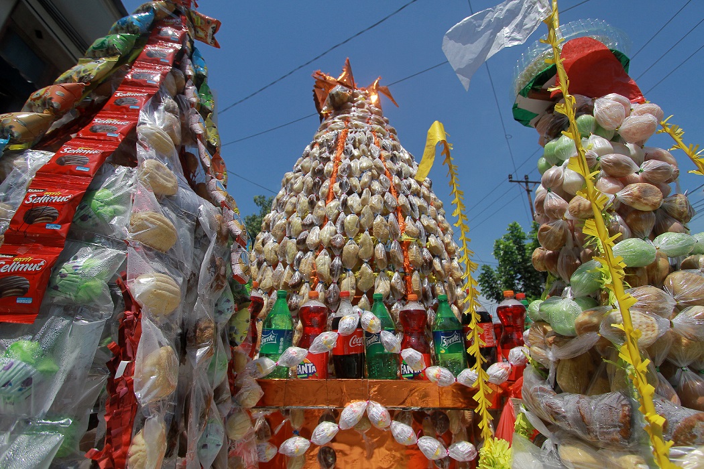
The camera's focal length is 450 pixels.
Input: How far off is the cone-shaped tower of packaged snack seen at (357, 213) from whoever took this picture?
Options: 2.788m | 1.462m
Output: 1.462m
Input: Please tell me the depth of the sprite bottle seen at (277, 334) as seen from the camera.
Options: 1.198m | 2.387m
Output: 1.198m
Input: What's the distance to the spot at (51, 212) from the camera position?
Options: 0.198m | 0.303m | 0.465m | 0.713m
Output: 0.713m
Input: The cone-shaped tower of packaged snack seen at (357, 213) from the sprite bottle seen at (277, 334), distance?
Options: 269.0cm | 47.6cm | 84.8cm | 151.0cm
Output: 47.6cm
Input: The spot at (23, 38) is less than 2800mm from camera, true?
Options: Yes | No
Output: Yes
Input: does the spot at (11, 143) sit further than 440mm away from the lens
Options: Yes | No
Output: Yes
